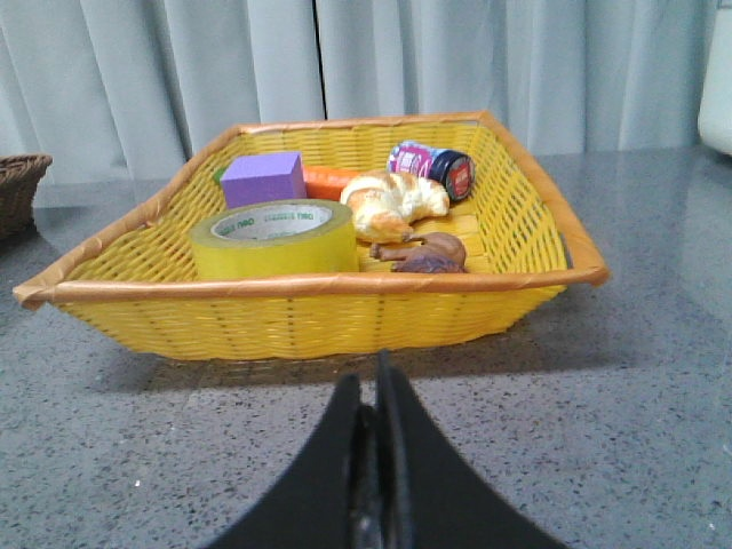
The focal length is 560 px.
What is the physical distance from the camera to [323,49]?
2.328ft

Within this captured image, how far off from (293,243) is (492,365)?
13.4 cm

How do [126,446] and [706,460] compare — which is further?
[126,446]

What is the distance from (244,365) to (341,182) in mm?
254

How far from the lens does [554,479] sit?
0.753ft

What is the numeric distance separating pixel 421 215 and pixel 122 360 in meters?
0.27

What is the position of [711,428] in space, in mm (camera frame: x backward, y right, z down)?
(-249, 153, 73)

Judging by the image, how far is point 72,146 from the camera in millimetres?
781

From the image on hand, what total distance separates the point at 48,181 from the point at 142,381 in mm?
603

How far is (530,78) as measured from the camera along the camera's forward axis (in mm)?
695

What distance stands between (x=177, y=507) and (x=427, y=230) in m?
0.31

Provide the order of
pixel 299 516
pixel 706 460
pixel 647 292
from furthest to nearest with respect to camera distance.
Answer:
pixel 647 292 → pixel 706 460 → pixel 299 516

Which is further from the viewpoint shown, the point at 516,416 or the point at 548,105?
the point at 548,105

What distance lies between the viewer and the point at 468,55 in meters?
0.70

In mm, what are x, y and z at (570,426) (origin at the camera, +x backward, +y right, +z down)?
(-257, 94, 75)

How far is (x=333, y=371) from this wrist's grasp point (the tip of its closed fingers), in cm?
19.9

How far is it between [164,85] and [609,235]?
22.96 inches

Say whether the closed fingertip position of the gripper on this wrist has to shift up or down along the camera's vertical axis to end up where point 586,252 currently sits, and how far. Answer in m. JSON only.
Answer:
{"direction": "up", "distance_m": 0.036}

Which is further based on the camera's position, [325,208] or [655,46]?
[655,46]

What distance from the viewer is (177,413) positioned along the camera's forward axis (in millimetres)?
290

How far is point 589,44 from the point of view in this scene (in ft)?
2.25

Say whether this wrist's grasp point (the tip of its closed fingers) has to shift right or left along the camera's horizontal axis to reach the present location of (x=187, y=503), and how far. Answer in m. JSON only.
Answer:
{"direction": "left", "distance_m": 0.075}

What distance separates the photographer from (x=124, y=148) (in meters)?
0.77

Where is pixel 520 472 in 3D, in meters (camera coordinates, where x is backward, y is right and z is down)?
(-0.234, 0.065, 0.087)

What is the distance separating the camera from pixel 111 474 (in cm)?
25.3

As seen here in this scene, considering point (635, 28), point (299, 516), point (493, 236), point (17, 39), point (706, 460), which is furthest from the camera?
point (17, 39)

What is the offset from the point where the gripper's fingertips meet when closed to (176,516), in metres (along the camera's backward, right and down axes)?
(-0.111, -0.077, 0.070)
